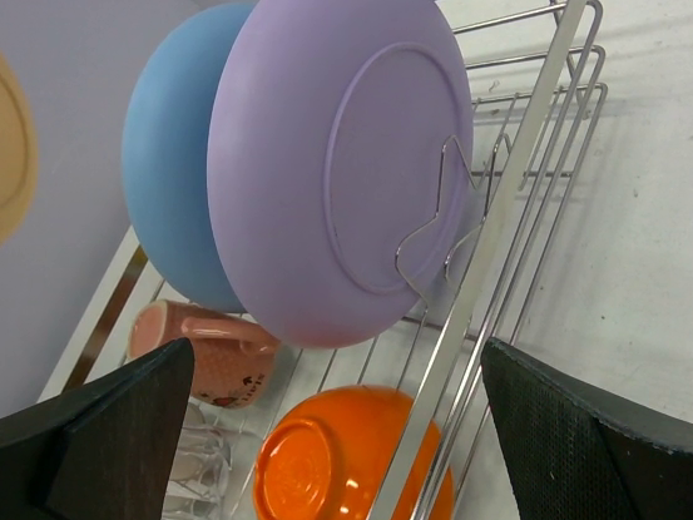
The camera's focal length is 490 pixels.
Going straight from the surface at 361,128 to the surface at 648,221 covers 6.7 inches.
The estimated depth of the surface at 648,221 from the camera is 10.5 inches.
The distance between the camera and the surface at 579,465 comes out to 3.4 inches.
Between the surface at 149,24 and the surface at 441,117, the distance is 26.8 inches.
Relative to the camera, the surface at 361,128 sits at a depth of 8.3 inches.
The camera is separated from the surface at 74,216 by 28.7 inches.
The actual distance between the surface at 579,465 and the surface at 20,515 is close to 3.6 inches.
